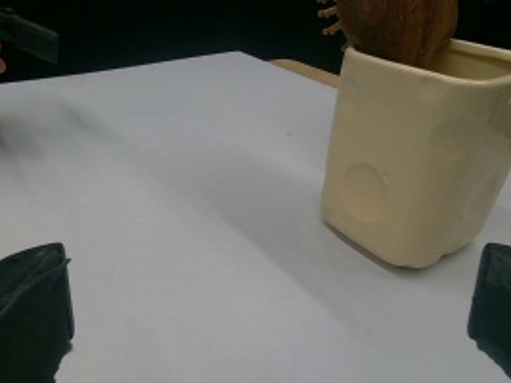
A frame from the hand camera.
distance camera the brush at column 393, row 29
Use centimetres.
Approximately 21.0 centimetres.
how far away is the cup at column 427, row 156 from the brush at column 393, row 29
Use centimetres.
The distance is about 7.0 centimetres.
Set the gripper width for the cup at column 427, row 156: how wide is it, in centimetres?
It measures about 9.7 centimetres.
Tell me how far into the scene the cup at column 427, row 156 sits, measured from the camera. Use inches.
About 7.6 inches from the camera.
